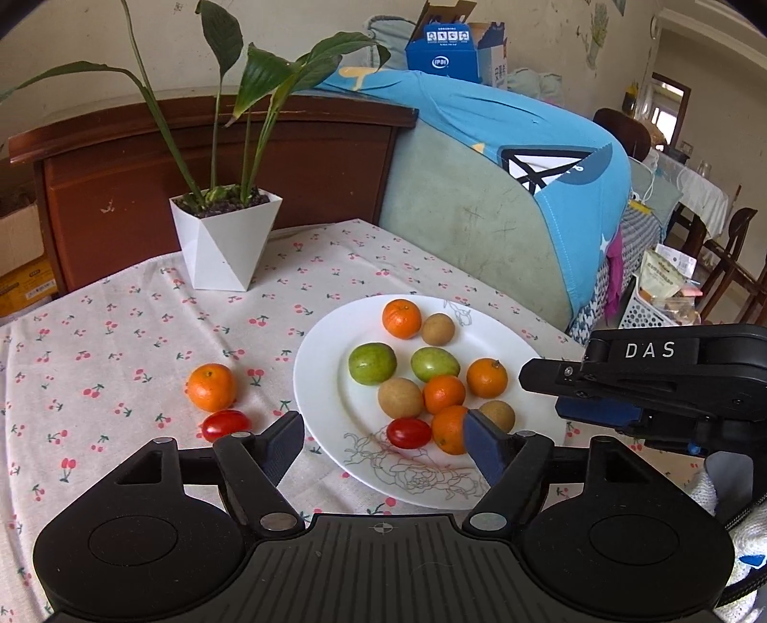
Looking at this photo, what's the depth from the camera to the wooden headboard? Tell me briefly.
232 millimetres or so.
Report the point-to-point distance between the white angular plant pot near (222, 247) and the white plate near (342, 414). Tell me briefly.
About 177 millimetres, straight-line.
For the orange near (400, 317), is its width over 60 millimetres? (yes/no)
no
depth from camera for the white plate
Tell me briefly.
222 millimetres or so.
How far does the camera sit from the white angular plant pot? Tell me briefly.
About 279 millimetres from the camera.
